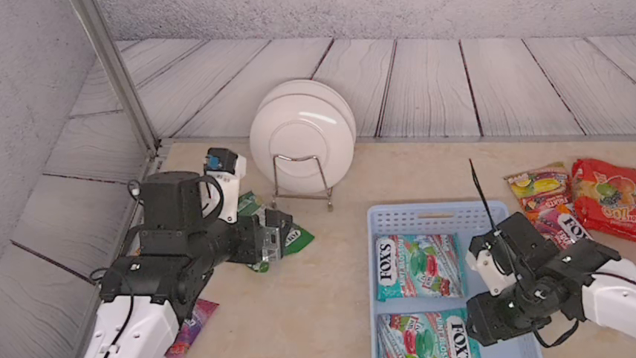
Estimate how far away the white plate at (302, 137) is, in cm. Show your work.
Edge pixels: (302, 80), (302, 194)
Physical size ≈ 21.9 cm
Size in pixels = 194 - 80 = 114 px
Focal length ≈ 560 px
Distance from the camera = focal length · physical size / size in pixels = 560 · 21.9 / 114 = 107.6 cm
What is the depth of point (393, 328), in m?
0.92
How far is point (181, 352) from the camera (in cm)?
90.6
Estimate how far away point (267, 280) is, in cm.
101.1
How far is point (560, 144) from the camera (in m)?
1.23
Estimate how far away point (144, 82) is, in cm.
115.8
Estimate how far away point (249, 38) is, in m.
1.07
